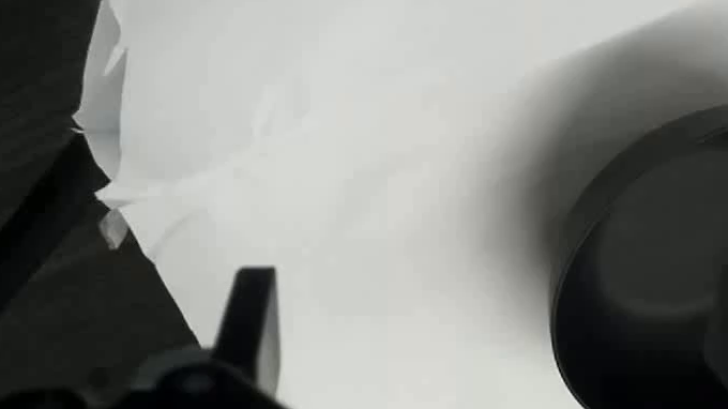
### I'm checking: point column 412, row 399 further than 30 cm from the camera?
Yes

